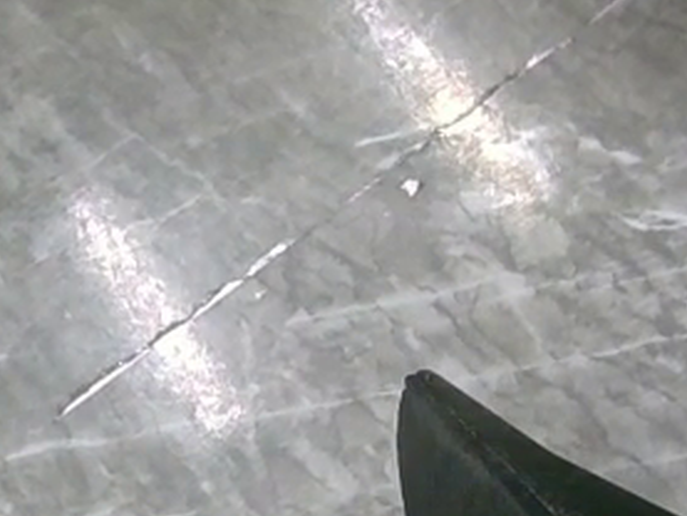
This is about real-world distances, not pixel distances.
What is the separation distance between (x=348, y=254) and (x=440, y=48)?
0.242ft

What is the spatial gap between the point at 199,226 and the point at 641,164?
5.63 inches

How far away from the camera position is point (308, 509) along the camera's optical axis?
321 mm

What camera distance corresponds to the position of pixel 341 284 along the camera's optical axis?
0.33 m

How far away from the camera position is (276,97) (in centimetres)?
33.7

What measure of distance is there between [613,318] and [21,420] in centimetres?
20.5

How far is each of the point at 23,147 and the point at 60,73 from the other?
31mm

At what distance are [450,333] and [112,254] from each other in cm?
12.1

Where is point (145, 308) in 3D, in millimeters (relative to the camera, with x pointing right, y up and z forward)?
(-70, -18, 338)

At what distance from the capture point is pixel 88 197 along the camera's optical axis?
34.6cm

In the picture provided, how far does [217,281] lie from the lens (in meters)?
0.33

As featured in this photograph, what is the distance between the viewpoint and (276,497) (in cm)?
32.3

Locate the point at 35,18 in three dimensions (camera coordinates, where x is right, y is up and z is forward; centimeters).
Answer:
(-11.6, 9.0, 35.7)

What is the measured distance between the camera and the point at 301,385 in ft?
1.07

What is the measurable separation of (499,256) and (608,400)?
54 millimetres

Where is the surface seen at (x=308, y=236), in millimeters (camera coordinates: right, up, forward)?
(-12, 7, 330)

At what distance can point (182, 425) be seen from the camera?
13.04 inches

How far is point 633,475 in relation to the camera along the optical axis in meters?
0.30
